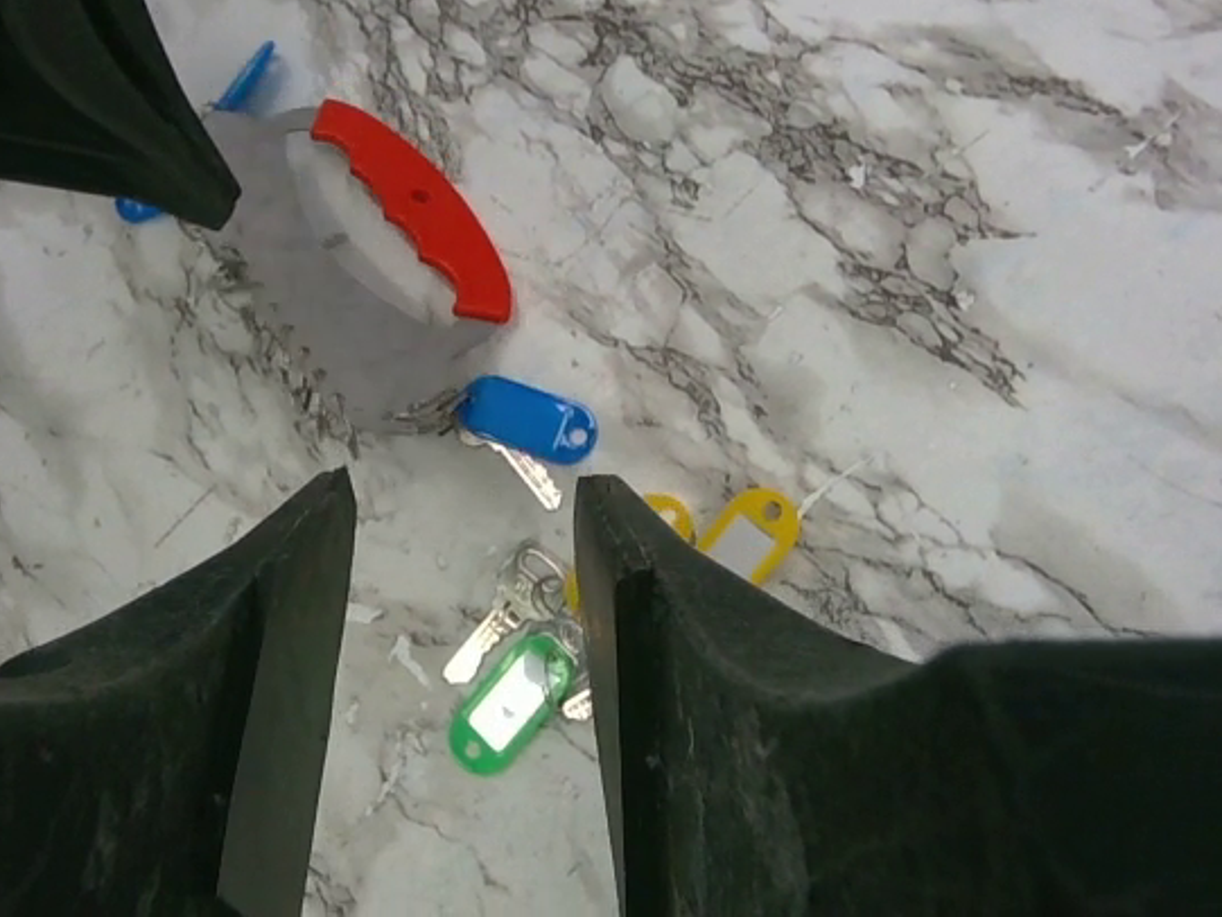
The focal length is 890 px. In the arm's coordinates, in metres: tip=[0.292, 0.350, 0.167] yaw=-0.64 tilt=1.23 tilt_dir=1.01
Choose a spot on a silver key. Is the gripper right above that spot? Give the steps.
Silver key: pixel (536, 477)
Where the gripper would land: (577, 585)
Gap right in the picture ~ -0.013 m
Gap up in the picture ~ 0.035 m
Picture right, in the arm's axes = (cos(yaw), sin(yaw)) = (cos(-0.64), sin(-0.64)) = (0.802, -0.597)
Picture up, in the arm's axes = (-sin(yaw), cos(yaw)) = (0.597, 0.802)
Move = gap right * picture right + gap up * picture up = -0.013 * (0.802, -0.597) + 0.035 * (0.597, 0.802) = (0.010, 0.036) m
Goal = tip + move = (0.292, 0.350) + (0.010, 0.036) = (0.302, 0.386) m
Length of the move = sqrt(0.010**2 + 0.036**2) = 0.037 m
Lined up (within 0.02 m)? 0.037 >= 0.02, so no
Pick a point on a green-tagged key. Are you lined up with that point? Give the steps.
Green-tagged key: pixel (495, 723)
Where the gripper would land: (577, 585)
Gap right in the picture ~ -0.028 m
Gap up in the picture ~ -0.042 m
Picture right, in the arm's axes = (cos(yaw), sin(yaw)) = (cos(-0.64), sin(-0.64)) = (0.802, -0.597)
Picture up, in the arm's axes = (-sin(yaw), cos(yaw)) = (0.597, 0.802)
Move = gap right * picture right + gap up * picture up = -0.028 * (0.802, -0.597) + (-0.042) * (0.597, 0.802) = (-0.048, -0.017) m
Goal = tip + move = (0.292, 0.350) + (-0.048, -0.017) = (0.244, 0.333) m
Length of the move = sqrt((-0.048)**2 + (-0.017)**2) = 0.051 m
Lined up (within 0.02 m)? 0.051 >= 0.02, so no
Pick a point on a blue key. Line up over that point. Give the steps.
Blue key: pixel (547, 425)
Where the gripper would land: (577, 585)
Gap right in the picture ~ -0.007 m
Gap up in the picture ~ 0.051 m
Picture right, in the arm's axes = (cos(yaw), sin(yaw)) = (cos(-0.64), sin(-0.64)) = (0.802, -0.597)
Picture up, in the arm's axes = (-sin(yaw), cos(yaw)) = (0.597, 0.802)
Move = gap right * picture right + gap up * picture up = -0.007 * (0.802, -0.597) + 0.051 * (0.597, 0.802) = (0.025, 0.045) m
Goal = tip + move = (0.292, 0.350) + (0.025, 0.045) = (0.317, 0.395) m
Length of the move = sqrt(0.025**2 + 0.045**2) = 0.051 m
Lined up to begin with (within 0.02 m)? 0.051 >= 0.02, so no
